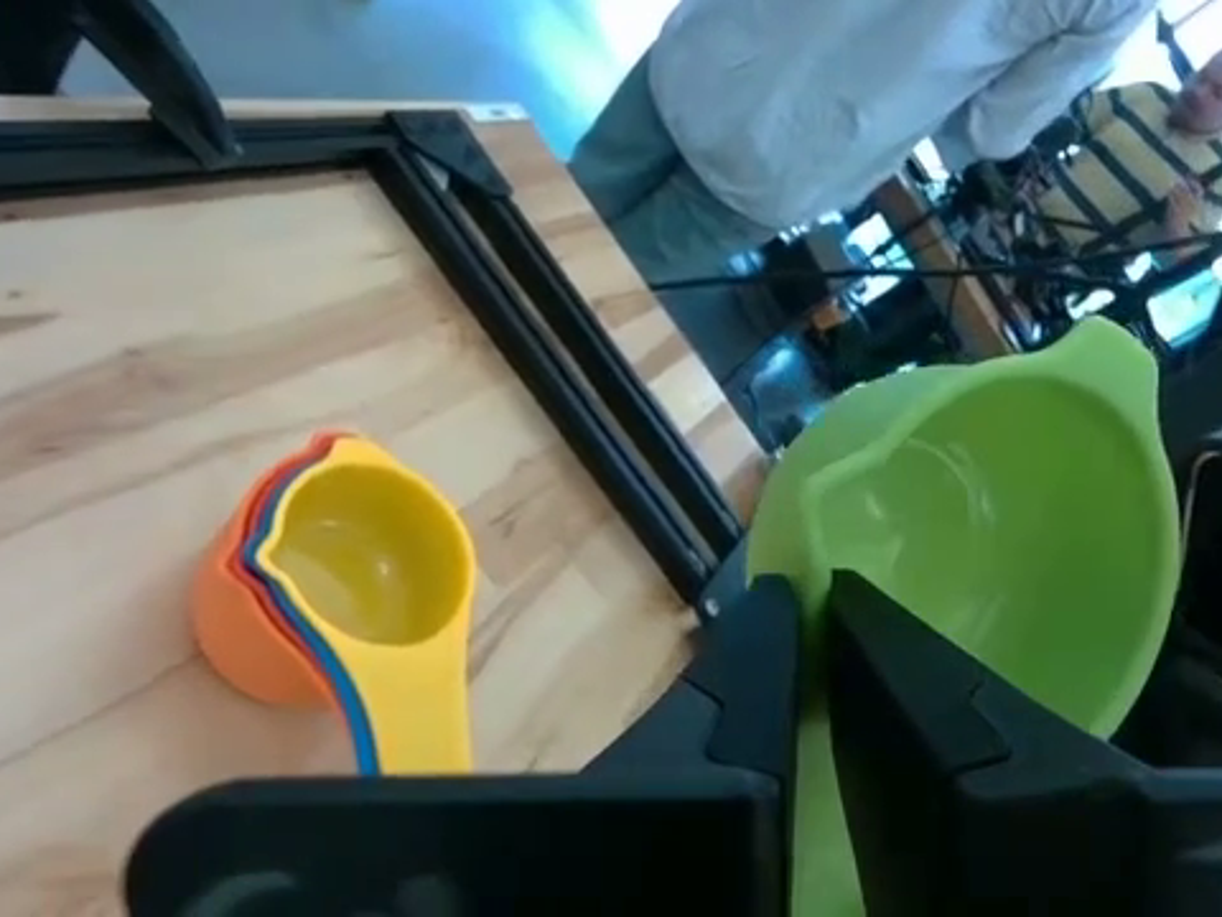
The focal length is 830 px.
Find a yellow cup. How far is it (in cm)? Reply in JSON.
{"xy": [367, 561], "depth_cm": 29.8}
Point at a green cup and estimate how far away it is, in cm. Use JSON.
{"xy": [1004, 551], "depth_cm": 13.5}
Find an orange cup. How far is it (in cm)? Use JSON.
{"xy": [243, 612], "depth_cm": 24.4}
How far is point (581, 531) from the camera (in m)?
0.458
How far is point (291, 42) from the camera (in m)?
1.666
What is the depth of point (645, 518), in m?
0.491
